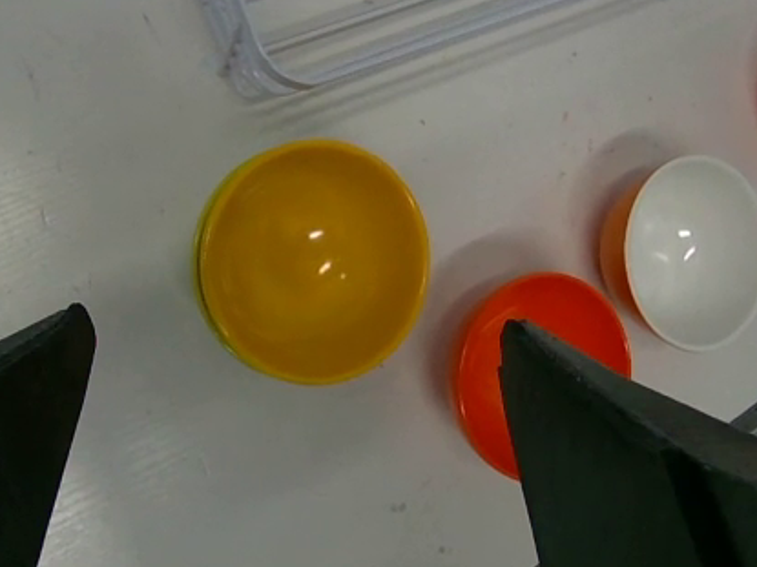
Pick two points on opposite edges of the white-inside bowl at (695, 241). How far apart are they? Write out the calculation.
Actual size: about 11.8 cm
Edge pixels: (696, 157), (696, 350)
Size in the image = 350 - 157 = 193 px
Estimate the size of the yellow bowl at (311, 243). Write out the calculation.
Actual size: about 11.1 cm
Edge pixels: (311, 141), (311, 383)
Size in the image = 383 - 141 = 242 px
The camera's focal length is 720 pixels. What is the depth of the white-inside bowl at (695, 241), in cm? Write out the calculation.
Depth = focal length * actual size / size in the image = 720 * 11.8 / 193 = 44.0 cm
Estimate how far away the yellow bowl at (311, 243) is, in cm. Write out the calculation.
Depth = focal length * actual size / size in the image = 720 * 11.1 / 242 = 33.0 cm
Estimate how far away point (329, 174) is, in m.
0.346
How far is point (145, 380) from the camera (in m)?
0.362
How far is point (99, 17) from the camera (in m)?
0.357
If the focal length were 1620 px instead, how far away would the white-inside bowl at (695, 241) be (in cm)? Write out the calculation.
Depth = focal length * actual size / size in the image = 1620 * 11.8 / 193 = 99.0 cm
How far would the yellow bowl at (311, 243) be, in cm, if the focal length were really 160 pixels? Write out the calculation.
Depth = focal length * actual size / size in the image = 160 * 11.1 / 242 = 7.3 cm
